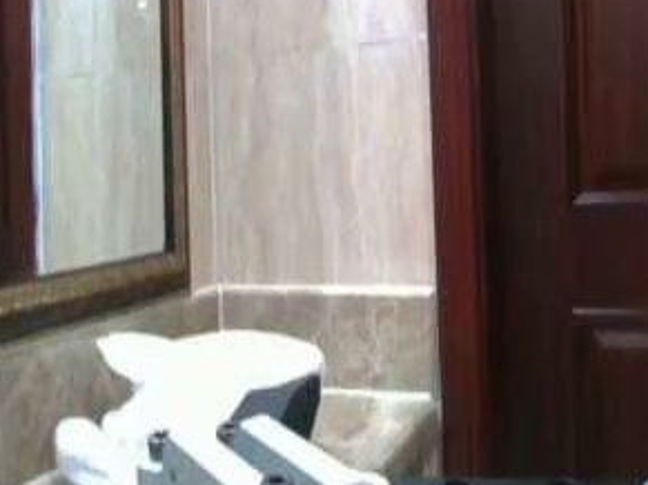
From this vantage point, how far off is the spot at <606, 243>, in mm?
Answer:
The camera is 1109 millimeters from the spot at <606, 243>.
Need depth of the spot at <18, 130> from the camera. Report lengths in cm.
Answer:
Depth: 143.9 centimeters.
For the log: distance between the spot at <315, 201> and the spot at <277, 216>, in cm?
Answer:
They're about 7.0 centimeters apart.
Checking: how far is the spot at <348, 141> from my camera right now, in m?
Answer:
1.180 meters, roughly.
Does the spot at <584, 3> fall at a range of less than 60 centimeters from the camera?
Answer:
no
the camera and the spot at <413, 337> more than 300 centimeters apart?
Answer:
no
